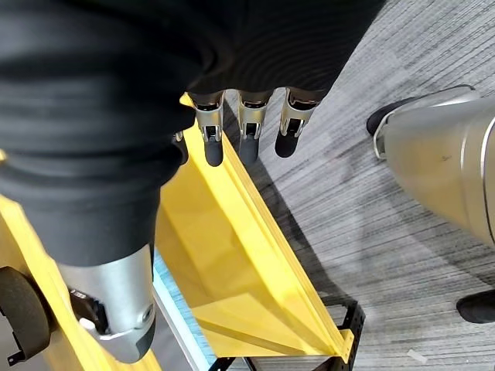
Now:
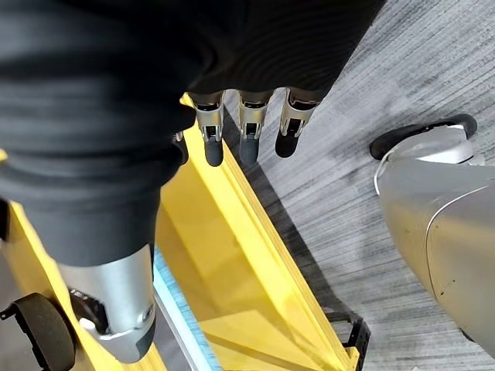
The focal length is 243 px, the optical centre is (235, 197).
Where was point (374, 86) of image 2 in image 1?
[372, 58]
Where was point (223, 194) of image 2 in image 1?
[214, 174]
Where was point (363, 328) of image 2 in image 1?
[357, 311]
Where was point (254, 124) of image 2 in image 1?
on the gripper
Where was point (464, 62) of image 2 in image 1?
[464, 30]
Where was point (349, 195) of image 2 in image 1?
[344, 174]
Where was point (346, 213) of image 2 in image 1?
[341, 194]
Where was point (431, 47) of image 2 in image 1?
[431, 15]
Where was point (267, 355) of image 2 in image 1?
[261, 339]
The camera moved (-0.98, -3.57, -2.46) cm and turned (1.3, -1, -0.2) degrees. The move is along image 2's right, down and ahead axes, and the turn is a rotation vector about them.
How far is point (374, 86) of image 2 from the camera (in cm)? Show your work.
Same point in image 1: (372, 58)
Lens distortion: small
Without the rotation = (372, 58) rotated by (-1.3, 1, 0.2) degrees = (376, 64)
Parallax in y = 64 - 86 = -22 px
Pixels from centre = 64 - 197 = -133 px
Depth = (focal length * move down - pixels from centre * move ahead) / parallax = (243 * (-3.57) - (-133) * (-2.46)) / (-22) = (-867.51 - 327.18) / (-22) = -1194.69 / (-22) = 54.3 cm
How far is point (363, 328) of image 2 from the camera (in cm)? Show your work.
Same point in image 1: (357, 311)
Lens distortion: small
Without the rotation = (357, 311) rotated by (-1.3, 1, 0.2) degrees = (363, 319)
Parallax in y = 319 - 328 = -9 px, too small to triangulate
Depth ≈ 66.0 cm
